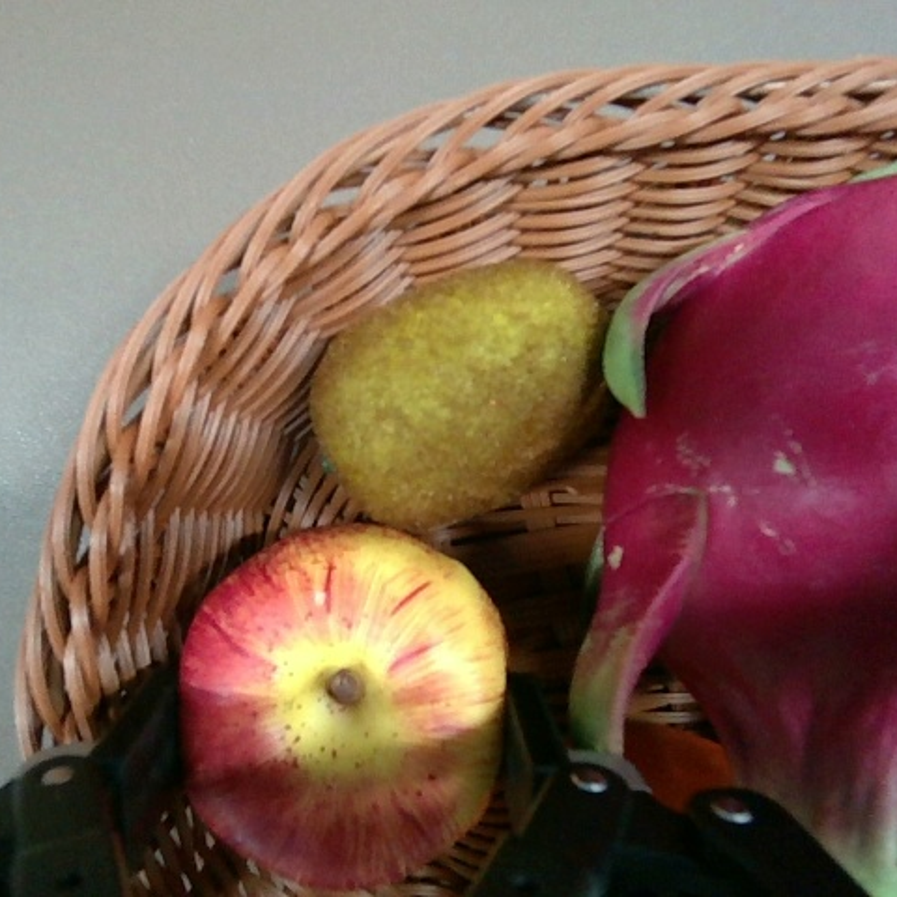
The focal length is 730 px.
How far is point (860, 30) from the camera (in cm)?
20.8
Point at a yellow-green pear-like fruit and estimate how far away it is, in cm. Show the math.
Pixel: (455, 391)
Endpoints: (320, 450), (603, 342)
Apparent size = sqrt((603 - 320)^2 + (450 - 342)^2) = 303 px
True size ≈ 6.2 cm
Depth = focal length * true size / apparent size = 730 * 6.2 / 303 = 14.9 cm
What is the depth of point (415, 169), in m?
0.139
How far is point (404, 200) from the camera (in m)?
0.137
